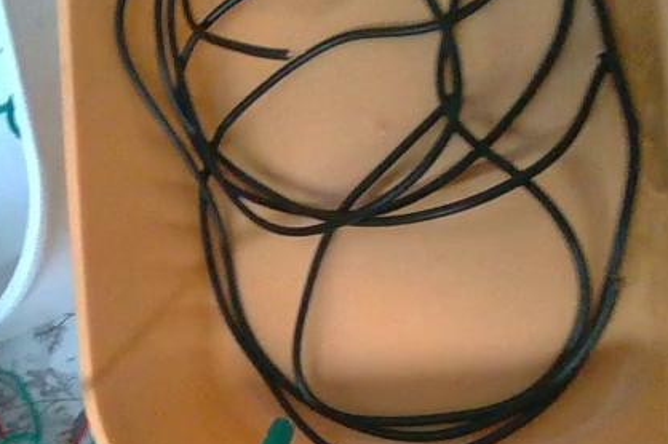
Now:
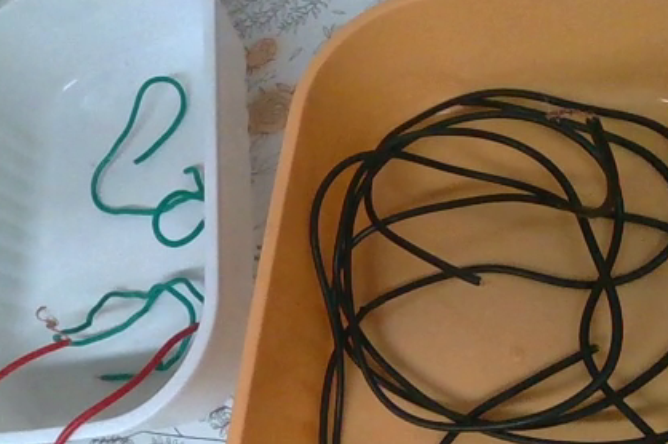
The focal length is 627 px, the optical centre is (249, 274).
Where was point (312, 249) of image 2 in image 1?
[132, 80]
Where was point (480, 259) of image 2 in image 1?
[323, 33]
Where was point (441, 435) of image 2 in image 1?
[318, 238]
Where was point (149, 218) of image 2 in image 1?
hidden
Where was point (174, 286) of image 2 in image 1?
hidden
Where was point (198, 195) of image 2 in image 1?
hidden
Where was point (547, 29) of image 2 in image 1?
out of view
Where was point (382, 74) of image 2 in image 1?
out of view
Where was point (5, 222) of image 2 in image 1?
out of view
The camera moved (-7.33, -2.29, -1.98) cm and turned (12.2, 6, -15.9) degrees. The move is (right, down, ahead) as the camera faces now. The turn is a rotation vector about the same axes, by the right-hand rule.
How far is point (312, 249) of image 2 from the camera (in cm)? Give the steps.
Same point in image 1: (132, 80)
Lens distortion: small
Corrected for the turn = (132, 80) rotated by (-12.2, -6, 15.9) degrees = (109, 183)
Disparity in x = 109 - 312 = -203 px
Pixels from centre = 109 - 249 = -140 px
Depth = (focal length · move right - pixels from centre · move ahead) / disparity = (627 · (-7.33) - (-140) · (-1.98)) / (-203) = (-4595.91 - 277.2) / (-203) = -4873.11 / (-203) = 24.0 cm
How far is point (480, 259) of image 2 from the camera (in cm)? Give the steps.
Same point in image 1: (323, 33)
Lens distortion: small
Corrected for the turn = (323, 33) rotated by (-12.2, -6, 15.9) degrees = (297, 195)
Disparity in x = 297 - 480 = -183 px
Pixels from centre = 297 - 249 = 48 px
Depth = (focal length · move right - pixels from centre · move ahead) / disparity = (627 · (-7.33) - 48 · (-1.98)) / (-183) = (-4595.91 - (-95.04)) / (-183) = -4500.87 / (-183) = 24.6 cm
